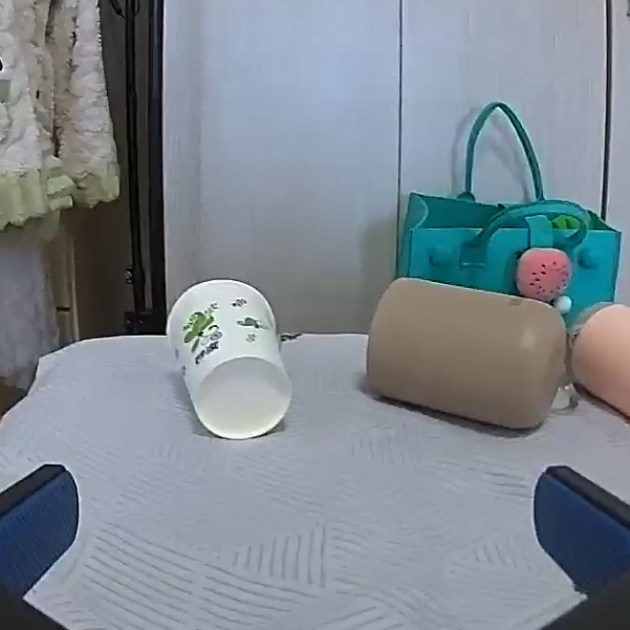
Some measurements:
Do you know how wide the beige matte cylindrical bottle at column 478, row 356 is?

72 mm.

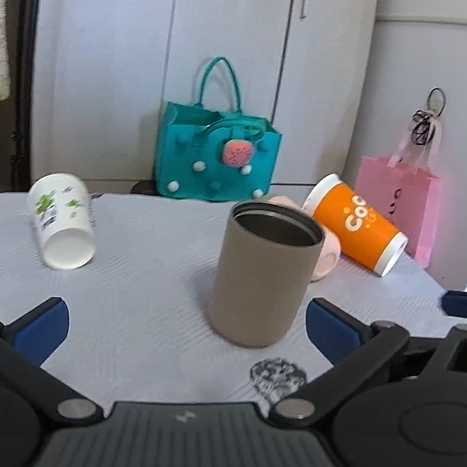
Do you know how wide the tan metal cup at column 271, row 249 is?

70 mm.

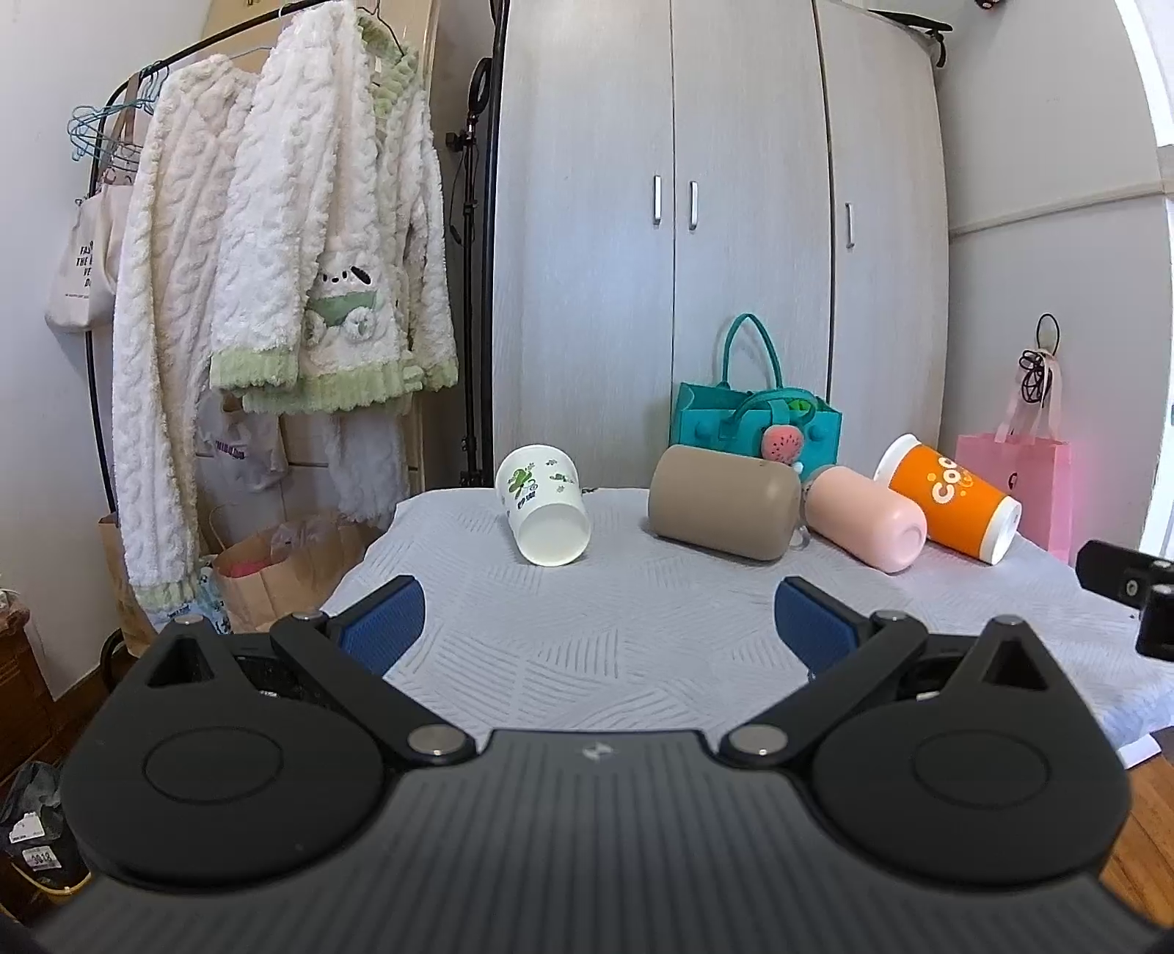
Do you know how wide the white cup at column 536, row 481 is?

54 mm.

